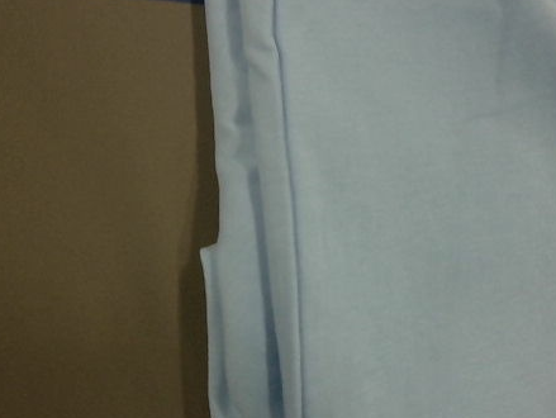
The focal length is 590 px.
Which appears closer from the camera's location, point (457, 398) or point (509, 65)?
point (457, 398)

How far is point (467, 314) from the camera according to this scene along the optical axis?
19.2 centimetres

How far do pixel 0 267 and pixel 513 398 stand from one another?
0.531 feet

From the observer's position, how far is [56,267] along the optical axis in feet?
0.536

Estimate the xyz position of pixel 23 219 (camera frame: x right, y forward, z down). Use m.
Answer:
(-0.071, 0.163, 0.003)

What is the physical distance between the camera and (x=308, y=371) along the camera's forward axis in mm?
171

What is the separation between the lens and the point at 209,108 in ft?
0.597

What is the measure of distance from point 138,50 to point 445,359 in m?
0.135

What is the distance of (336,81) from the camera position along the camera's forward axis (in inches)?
7.52

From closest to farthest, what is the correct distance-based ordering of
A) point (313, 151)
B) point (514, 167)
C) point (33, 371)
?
point (33, 371), point (313, 151), point (514, 167)

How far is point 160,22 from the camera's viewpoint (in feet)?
0.595

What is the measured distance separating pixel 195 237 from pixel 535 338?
0.387 ft

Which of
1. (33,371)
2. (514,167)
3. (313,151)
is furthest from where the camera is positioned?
(514,167)

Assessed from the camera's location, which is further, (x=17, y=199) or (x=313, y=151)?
(x=313, y=151)

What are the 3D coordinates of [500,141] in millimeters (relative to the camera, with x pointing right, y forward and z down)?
(77, 206, -24)

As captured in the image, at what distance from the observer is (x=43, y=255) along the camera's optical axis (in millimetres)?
163

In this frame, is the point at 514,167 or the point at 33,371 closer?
the point at 33,371

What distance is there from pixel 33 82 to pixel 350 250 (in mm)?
106

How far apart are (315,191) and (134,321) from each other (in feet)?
0.216

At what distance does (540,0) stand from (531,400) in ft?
0.467

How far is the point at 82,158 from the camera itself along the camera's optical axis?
6.67 inches

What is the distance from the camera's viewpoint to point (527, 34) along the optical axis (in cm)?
21.5

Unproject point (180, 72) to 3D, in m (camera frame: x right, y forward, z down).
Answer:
(-0.030, 0.181, -0.042)
